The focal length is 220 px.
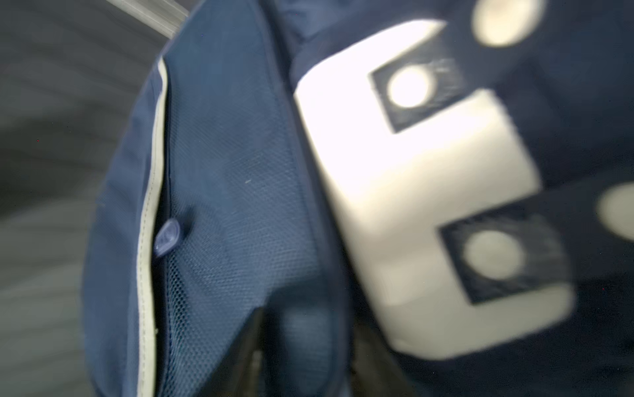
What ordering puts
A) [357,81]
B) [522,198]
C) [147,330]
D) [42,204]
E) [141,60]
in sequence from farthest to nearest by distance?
[141,60] > [42,204] > [147,330] > [357,81] > [522,198]

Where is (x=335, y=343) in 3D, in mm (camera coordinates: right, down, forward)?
(10, 47, 75)

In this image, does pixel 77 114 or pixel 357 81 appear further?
pixel 77 114

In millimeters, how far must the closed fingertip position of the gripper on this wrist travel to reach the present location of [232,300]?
34

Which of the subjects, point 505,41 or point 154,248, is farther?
point 154,248

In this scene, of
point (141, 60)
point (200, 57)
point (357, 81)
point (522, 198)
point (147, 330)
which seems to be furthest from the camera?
point (141, 60)

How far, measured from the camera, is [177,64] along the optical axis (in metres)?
0.172

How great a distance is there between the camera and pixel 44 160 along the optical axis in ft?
1.239

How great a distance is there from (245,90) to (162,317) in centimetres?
12.4

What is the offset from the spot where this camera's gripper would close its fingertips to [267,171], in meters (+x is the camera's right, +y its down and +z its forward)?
(-0.017, -0.059, 0.007)

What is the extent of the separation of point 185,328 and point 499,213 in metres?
0.140

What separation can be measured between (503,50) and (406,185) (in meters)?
0.048

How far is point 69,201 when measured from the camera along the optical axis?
0.405 metres

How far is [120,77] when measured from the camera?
45.0 centimetres

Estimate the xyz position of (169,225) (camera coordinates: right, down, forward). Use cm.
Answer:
(-8.1, 1.8, 13.2)

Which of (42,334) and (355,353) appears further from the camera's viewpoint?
(42,334)

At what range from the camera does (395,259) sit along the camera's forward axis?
0.260 ft

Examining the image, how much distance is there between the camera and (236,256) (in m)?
0.104

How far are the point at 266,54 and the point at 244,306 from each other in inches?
4.51

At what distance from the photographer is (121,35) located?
44.7cm

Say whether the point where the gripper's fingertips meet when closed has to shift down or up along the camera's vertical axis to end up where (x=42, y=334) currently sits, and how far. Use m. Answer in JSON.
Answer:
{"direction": "down", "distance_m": 0.184}

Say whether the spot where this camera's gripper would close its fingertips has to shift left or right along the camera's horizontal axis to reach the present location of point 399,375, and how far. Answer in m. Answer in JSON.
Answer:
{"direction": "right", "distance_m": 0.026}

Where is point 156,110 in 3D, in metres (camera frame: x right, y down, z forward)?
(-0.113, -0.058, 0.168)

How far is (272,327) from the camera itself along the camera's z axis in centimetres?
8.7

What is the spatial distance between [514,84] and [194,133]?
15.5 centimetres

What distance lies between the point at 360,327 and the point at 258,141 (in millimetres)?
84

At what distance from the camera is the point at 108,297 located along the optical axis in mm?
168
